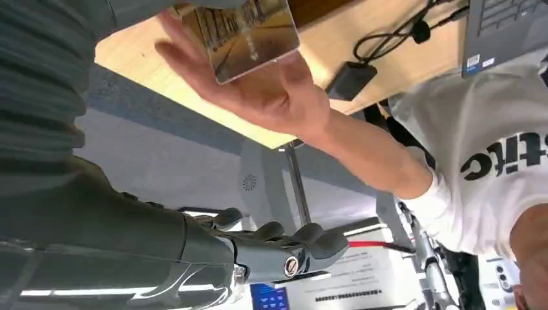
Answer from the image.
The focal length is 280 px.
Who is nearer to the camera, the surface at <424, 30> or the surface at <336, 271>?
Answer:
The surface at <424, 30>
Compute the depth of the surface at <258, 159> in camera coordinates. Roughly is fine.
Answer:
Approximately 1.5 meters
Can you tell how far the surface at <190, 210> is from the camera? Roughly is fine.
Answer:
Approximately 3.5 meters
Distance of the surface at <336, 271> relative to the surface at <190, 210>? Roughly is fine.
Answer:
Approximately 4.9 meters
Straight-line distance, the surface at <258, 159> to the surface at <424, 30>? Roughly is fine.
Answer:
Approximately 1.2 meters
